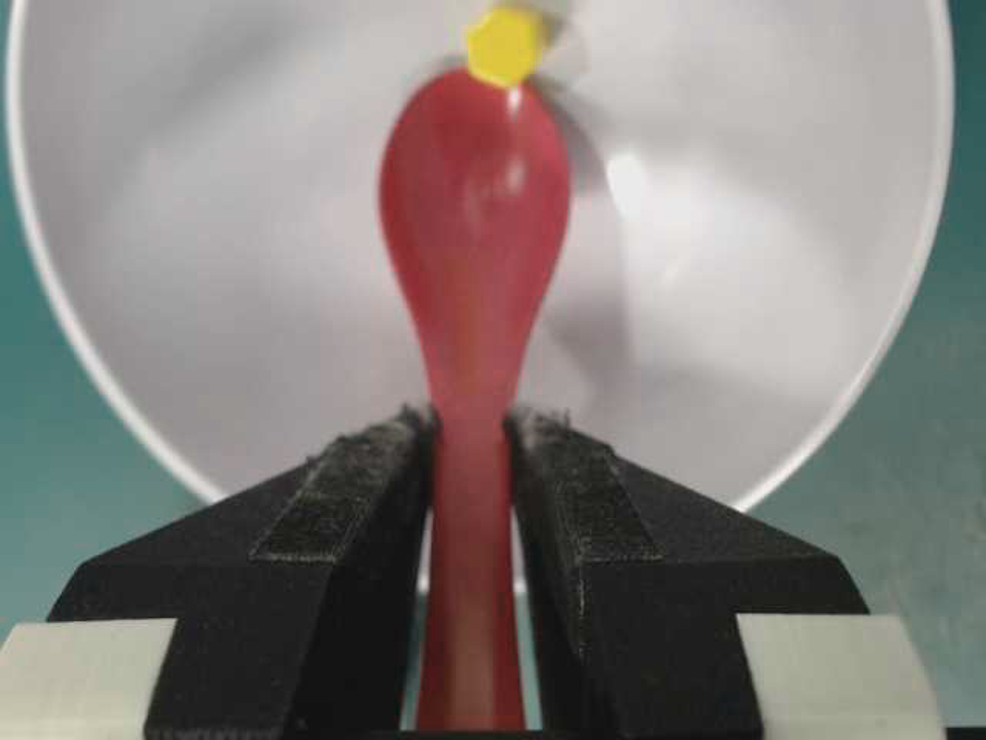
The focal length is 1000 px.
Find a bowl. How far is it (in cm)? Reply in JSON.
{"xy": [202, 262], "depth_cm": 19.9}
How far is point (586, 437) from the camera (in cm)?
13.2
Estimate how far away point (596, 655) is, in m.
0.09
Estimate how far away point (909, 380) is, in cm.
21.9
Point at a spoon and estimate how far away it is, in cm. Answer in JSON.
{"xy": [475, 185], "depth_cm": 17.4}
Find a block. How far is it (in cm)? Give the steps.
Location: (504, 47)
Endpoints: (467, 47), (544, 47)
Size in the image = 544 - 467 = 77 px
Actual size ≈ 1.5 cm
Depth = focal length * actual size / size in the image = 1000 * 1.5 / 77 = 19.5 cm
